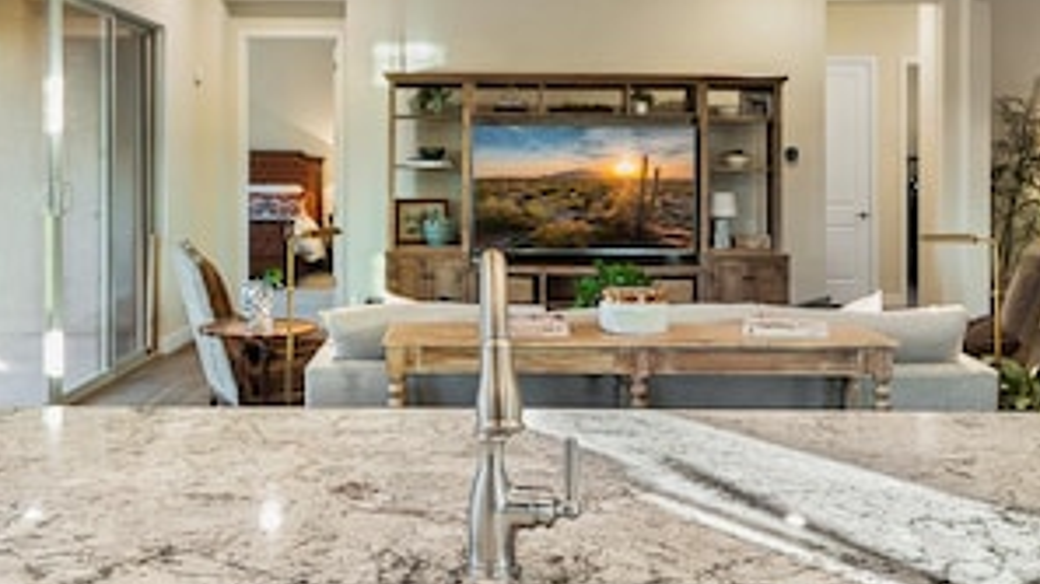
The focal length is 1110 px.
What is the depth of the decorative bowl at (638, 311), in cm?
370.5
